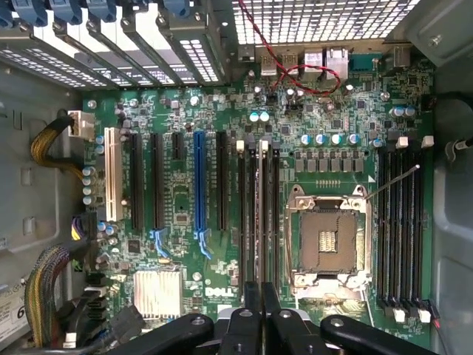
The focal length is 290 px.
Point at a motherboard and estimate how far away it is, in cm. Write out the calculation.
Position in the image: (219, 188)
Opposite edges: (84, 200), (432, 203)
Apparent size = √((432 − 84)² + (203 − 200)²) = 348 px
Physical size ≈ 31.7 cm
Distance from the camera = focal length × physical size / apparent size = 290 × 31.7 / 348 = 26.4 cm
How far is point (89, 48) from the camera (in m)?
0.186
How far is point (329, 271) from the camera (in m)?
0.264
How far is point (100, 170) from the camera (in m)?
0.279
